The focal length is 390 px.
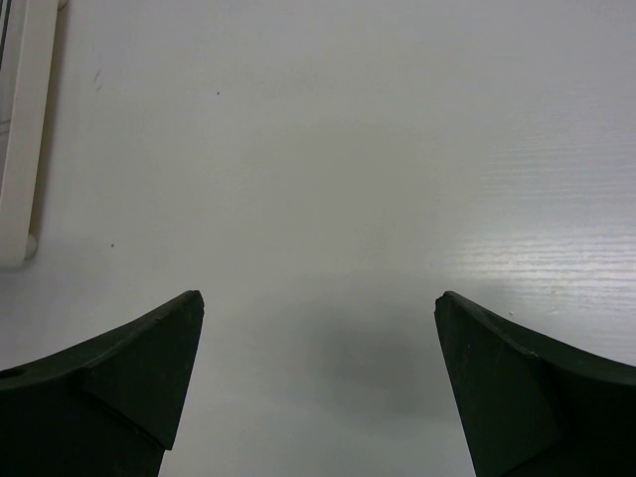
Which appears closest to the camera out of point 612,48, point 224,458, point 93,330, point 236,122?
point 612,48

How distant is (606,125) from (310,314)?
9.44 inches

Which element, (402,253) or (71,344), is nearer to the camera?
(402,253)

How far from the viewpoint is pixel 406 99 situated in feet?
0.98

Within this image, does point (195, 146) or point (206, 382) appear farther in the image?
point (195, 146)

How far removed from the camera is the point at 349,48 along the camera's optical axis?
0.33m

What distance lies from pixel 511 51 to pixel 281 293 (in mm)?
248

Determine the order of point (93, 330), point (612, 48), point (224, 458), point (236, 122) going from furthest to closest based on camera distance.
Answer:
1. point (93, 330)
2. point (236, 122)
3. point (224, 458)
4. point (612, 48)

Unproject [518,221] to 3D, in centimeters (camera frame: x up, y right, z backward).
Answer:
(1.5, 12.9, -25.9)

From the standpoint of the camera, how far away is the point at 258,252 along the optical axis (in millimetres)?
335

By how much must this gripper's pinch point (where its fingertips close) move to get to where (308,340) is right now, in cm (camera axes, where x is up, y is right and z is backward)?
(-5.5, -1.0, -15.9)

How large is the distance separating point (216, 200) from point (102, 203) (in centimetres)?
15.3

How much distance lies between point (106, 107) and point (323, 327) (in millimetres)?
353

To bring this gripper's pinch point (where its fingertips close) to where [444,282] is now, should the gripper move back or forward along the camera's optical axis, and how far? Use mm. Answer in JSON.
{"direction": "forward", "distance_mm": 124}

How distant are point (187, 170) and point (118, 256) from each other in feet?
0.39

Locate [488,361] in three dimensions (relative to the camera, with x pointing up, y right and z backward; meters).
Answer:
(-0.031, 0.043, -0.104)

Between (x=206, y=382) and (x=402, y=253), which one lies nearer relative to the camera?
(x=402, y=253)

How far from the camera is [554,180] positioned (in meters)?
0.25

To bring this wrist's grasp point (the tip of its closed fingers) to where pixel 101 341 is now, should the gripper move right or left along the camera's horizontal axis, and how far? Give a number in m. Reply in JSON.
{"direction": "left", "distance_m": 0.052}

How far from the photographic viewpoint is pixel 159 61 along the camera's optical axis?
41.1cm

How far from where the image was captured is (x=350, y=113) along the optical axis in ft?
1.04

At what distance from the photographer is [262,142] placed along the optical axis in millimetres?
347

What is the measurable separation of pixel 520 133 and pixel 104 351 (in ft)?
0.90

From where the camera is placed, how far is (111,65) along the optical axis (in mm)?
441

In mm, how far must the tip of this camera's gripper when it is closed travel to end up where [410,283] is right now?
148

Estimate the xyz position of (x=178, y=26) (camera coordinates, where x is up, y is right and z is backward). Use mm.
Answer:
(228, -154, -407)

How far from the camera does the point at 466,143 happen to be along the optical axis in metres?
0.28
